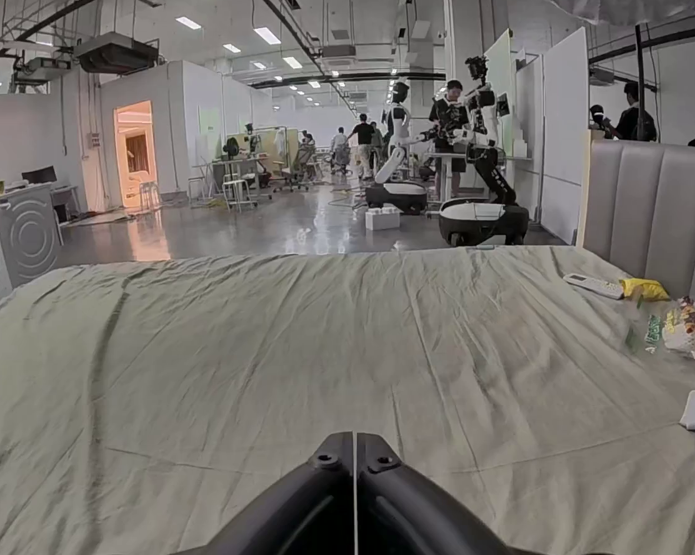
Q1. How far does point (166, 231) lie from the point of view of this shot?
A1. Approx. 14 feet

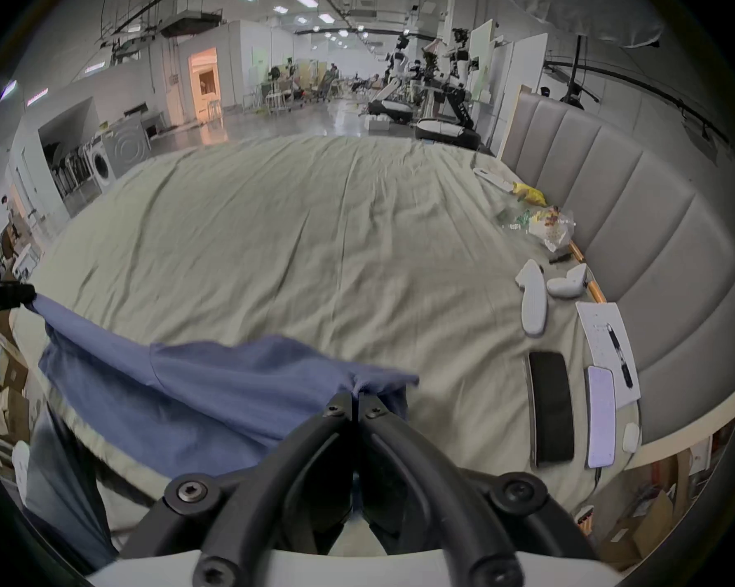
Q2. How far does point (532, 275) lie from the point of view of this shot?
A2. Approx. 1 foot

